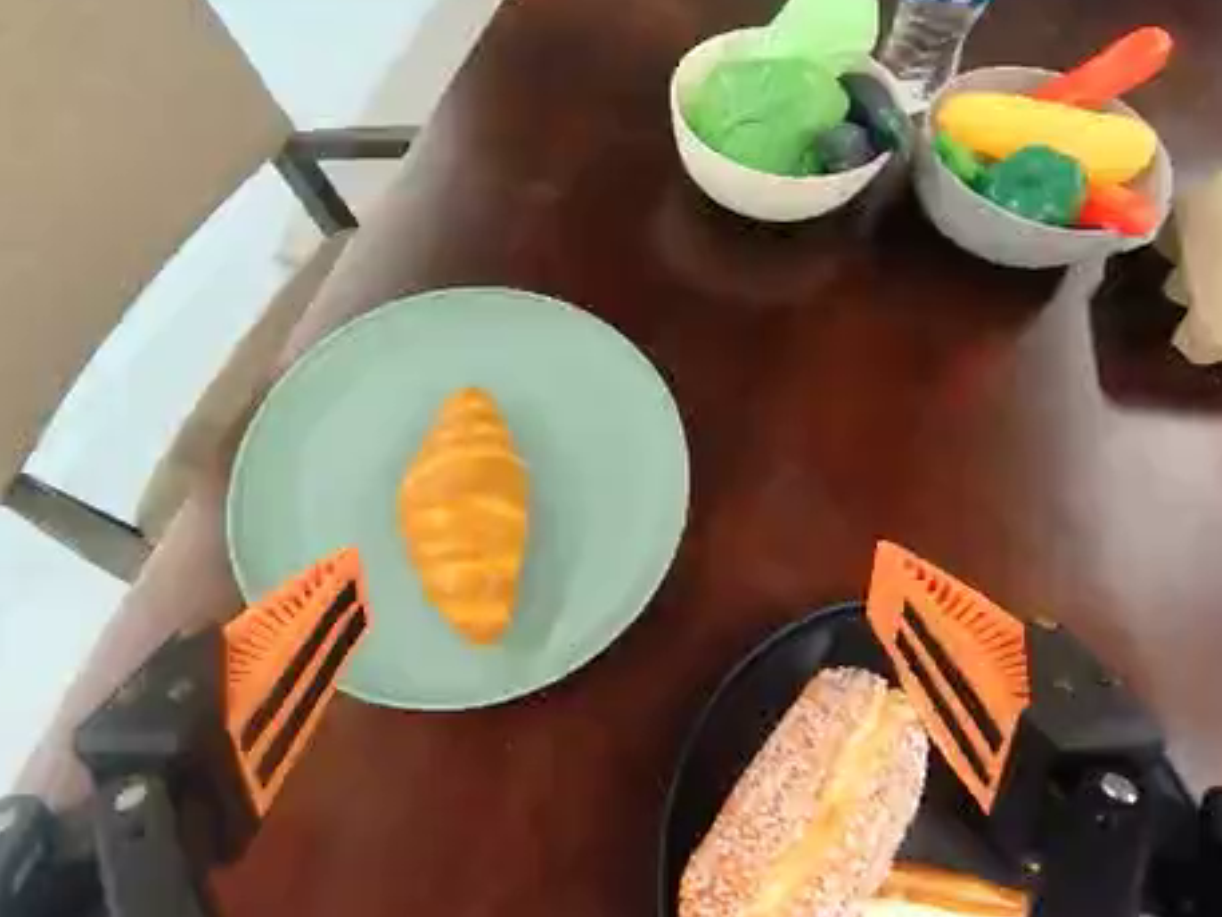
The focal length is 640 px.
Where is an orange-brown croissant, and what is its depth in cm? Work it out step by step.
Pixel: (461, 519)
Endpoints: (462, 391), (462, 634)
Span in the image = 634 - 391 = 243 px
True span ≈ 13.5 cm
Depth = focal length × true span / span in the image = 640 × 13.5 / 243 = 35.6 cm
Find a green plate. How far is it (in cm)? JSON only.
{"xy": [611, 410], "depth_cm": 39.7}
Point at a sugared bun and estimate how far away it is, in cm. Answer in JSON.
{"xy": [808, 822], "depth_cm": 25.2}
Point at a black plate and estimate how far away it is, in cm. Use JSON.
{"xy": [693, 800], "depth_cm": 30.1}
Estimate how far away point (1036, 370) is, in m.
0.432
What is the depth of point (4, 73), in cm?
49.5
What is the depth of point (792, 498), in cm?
38.4
